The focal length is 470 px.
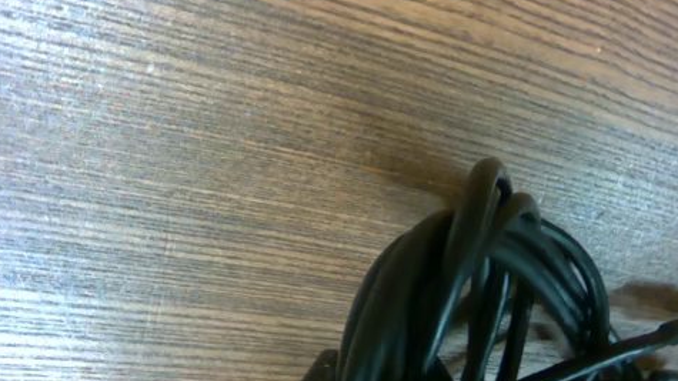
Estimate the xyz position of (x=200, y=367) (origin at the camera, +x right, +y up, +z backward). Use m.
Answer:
(-0.041, -0.053, -0.139)

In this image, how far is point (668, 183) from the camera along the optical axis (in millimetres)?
146

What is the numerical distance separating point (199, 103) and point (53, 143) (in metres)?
0.036

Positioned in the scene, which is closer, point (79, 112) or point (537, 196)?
point (79, 112)

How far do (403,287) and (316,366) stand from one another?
0.85 inches

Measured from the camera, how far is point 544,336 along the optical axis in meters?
0.153

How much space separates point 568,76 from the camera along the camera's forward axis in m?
0.133

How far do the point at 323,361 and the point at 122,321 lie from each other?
2.91 inches

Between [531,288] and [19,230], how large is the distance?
0.135 metres

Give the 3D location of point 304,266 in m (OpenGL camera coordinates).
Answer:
(-0.010, -0.022, -0.136)

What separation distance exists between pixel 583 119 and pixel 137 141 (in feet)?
0.415

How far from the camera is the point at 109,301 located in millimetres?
131

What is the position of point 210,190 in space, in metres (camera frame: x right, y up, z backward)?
(-0.034, 0.000, -0.127)

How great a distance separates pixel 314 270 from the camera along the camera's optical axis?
137 mm

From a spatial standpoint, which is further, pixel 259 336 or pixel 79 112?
pixel 259 336

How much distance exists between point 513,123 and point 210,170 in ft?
0.285

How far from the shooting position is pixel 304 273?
0.447ft

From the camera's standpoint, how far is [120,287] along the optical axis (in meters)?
0.130

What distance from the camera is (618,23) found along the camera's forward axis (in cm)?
13.1

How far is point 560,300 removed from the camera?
125 mm
